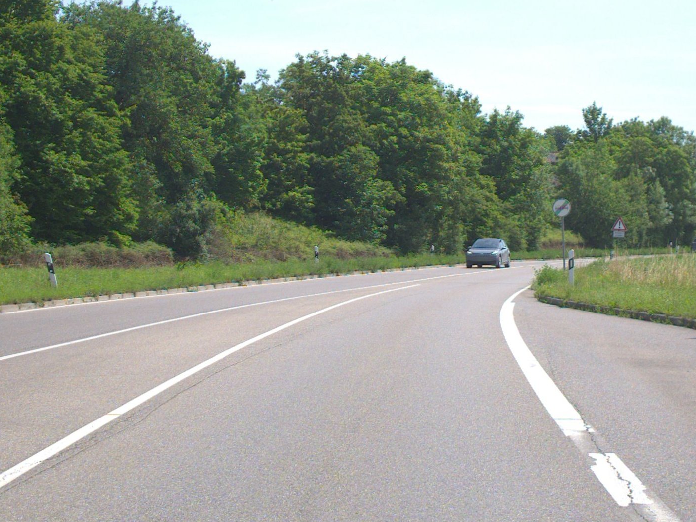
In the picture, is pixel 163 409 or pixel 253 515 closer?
pixel 253 515

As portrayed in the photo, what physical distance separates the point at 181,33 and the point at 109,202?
802 cm

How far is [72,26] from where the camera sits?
202 feet

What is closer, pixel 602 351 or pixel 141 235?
pixel 602 351

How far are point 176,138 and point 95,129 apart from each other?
31.8 feet

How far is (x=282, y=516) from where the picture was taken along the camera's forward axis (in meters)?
9.45

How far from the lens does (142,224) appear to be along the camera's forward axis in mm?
65682

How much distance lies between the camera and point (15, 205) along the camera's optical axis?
50.1m

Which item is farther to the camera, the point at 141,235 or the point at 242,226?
the point at 242,226

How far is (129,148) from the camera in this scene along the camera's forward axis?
207ft

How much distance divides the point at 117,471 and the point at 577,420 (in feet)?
15.2

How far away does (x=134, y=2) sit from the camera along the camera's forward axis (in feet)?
234

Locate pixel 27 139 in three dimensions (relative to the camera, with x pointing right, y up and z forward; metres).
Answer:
(-10.52, 3.96, 56.05)

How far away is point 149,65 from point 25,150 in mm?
15611

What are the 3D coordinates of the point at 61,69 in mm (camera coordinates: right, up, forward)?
(-10144, 6747, 60539)

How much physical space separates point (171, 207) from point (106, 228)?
465 cm

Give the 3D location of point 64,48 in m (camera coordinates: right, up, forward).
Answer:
(-10.06, 7.52, 60.63)

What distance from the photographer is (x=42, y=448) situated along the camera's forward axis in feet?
40.7

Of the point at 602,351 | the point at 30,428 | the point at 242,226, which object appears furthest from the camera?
the point at 242,226

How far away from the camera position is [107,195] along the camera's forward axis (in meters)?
61.3

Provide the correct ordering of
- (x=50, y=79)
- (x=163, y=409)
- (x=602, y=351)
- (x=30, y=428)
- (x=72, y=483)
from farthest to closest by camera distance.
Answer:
(x=50, y=79), (x=602, y=351), (x=163, y=409), (x=30, y=428), (x=72, y=483)

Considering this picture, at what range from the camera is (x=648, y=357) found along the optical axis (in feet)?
72.3

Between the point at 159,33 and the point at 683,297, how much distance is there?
3789 cm
